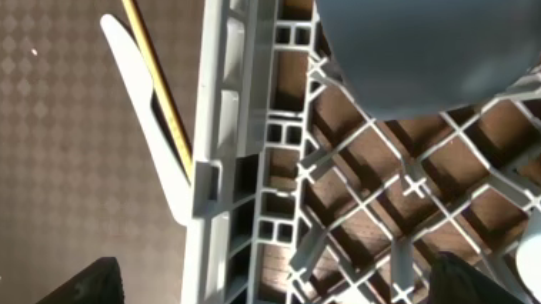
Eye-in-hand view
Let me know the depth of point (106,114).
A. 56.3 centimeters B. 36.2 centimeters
B. 36.2 centimeters
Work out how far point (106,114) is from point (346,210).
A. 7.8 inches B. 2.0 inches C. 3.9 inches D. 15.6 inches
A. 7.8 inches
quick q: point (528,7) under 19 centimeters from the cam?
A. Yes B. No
A. Yes
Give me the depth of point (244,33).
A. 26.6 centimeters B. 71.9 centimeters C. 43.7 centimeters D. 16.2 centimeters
A. 26.6 centimeters
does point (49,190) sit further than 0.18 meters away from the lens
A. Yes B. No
A. Yes
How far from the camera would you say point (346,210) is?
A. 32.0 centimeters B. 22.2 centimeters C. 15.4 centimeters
A. 32.0 centimeters
